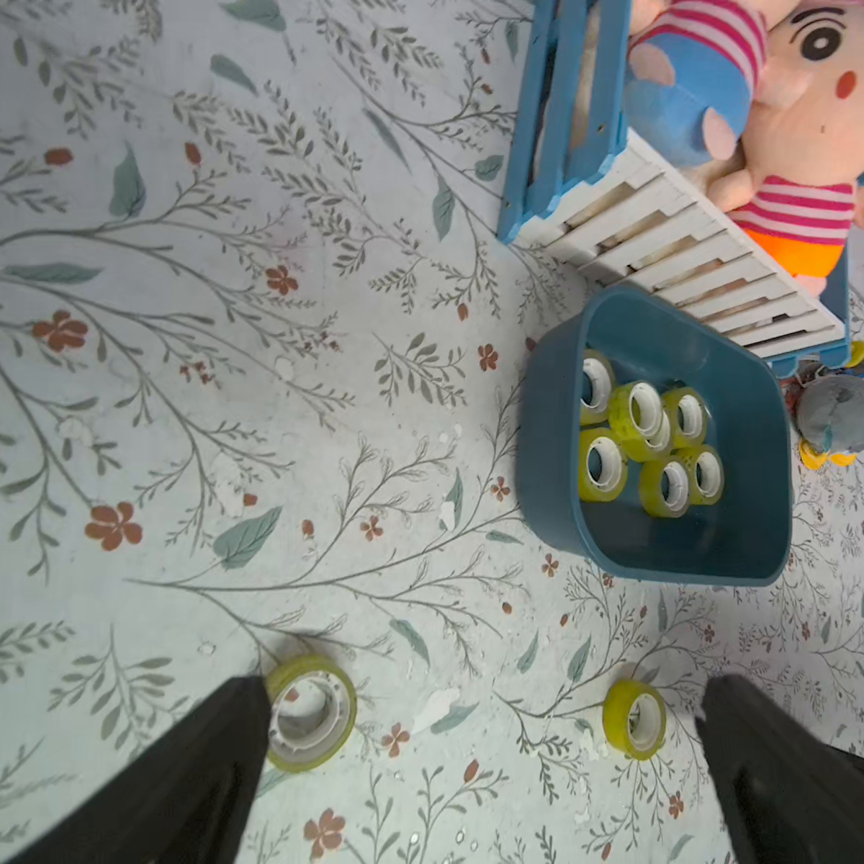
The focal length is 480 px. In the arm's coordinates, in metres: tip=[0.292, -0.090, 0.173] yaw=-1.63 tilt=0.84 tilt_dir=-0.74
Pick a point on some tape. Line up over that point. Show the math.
Tape: at (313, 697)
Going straight down, the gripper lands at: (296, 586)
Gap right in the picture ≈ 0.011 m
Gap up in the picture ≈ -0.050 m
Picture right, in the arm's axes = (cos(yaw), sin(yaw)) = (cos(-1.63), sin(-1.63)) = (-0.059, -0.998)
Picture up, in the arm's axes = (-sin(yaw), cos(yaw)) = (0.998, -0.059)
Move = gap right × picture right + gap up × picture up = 0.011 × (-0.059, -0.998) + (-0.050) × (0.998, -0.059) = (-0.051, -0.008) m
Target = tip + move = (0.292, -0.090) + (-0.051, -0.008) = (0.241, -0.098) m
Distance to move = √((-0.051)² + (-0.008)²) = 0.052 m
Lined up before the move (within 0.02 m)? 0.052 ≥ 0.02, so no
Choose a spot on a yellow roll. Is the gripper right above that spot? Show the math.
Yellow roll: at (601, 487)
Going straight down, the gripper lands at: (296, 586)
Gap right in the picture ≈ 0.200 m
Gap up in the picture ≈ 0.047 m
Picture right, in the arm's axes = (cos(yaw), sin(yaw)) = (cos(-1.63), sin(-1.63)) = (-0.059, -0.998)
Picture up, in the arm's axes = (-sin(yaw), cos(yaw)) = (0.998, -0.059)
Move = gap right × picture right + gap up × picture up = 0.200 × (-0.059, -0.998) + 0.047 × (0.998, -0.059) = (0.035, -0.202) m
Target = tip + move = (0.292, -0.090) + (0.035, -0.202) = (0.327, -0.292) m
Distance to move = √(0.035² + (-0.202)²) = 0.205 m
Lined up (within 0.02 m)? 0.205 ≥ 0.02, so no
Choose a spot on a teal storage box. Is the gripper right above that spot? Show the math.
Teal storage box: at (726, 544)
Going straight down, the gripper lands at: (296, 586)
Gap right in the picture ≈ 0.346 m
Gap up in the picture ≈ 0.004 m
Picture right, in the arm's axes = (cos(yaw), sin(yaw)) = (cos(-1.63), sin(-1.63)) = (-0.059, -0.998)
Picture up, in the arm's axes = (-sin(yaw), cos(yaw)) = (0.998, -0.059)
Move = gap right × picture right + gap up × picture up = 0.346 × (-0.059, -0.998) + 0.004 × (0.998, -0.059) = (-0.016, -0.346) m
Target = tip + move = (0.292, -0.090) + (-0.016, -0.346) = (0.276, -0.436) m
Distance to move = √((-0.016)² + (-0.346)²) = 0.346 m
Lined up (within 0.02 m)? 0.346 ≥ 0.02, so no
